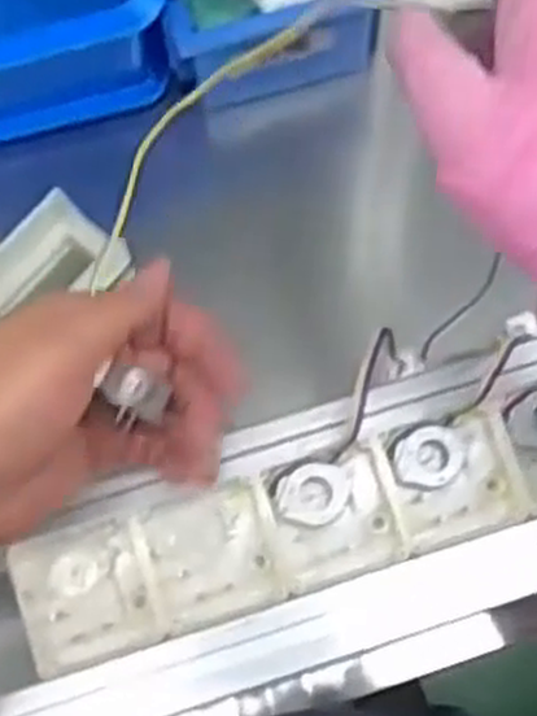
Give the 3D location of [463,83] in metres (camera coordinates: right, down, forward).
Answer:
(0.057, -0.080, 0.298)

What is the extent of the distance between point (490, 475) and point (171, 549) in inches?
5.25

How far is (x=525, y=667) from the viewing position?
120.8cm

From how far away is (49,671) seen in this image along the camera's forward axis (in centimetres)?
40.0

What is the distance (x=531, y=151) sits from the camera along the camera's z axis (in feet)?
0.94

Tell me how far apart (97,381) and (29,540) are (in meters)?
0.09

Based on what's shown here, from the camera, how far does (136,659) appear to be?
406 millimetres

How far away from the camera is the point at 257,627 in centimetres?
41.2

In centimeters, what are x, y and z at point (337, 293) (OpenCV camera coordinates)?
(6.3, -5.8, 93.2)

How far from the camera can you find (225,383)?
36.9 cm

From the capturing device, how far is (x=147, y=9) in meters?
0.54

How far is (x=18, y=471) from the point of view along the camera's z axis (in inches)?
13.04

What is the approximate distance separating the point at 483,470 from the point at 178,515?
0.412ft

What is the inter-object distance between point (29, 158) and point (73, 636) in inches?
12.86

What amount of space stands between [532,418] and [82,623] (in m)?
0.20

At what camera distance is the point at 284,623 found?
414mm

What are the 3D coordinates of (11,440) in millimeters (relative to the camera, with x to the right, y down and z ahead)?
(-79, 26, 325)
